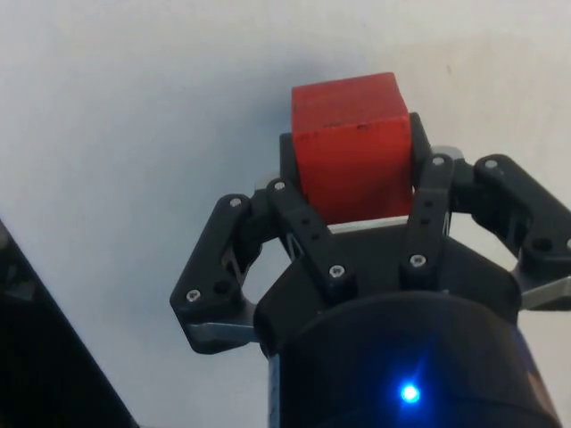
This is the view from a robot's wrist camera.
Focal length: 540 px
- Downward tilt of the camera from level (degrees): 52 deg
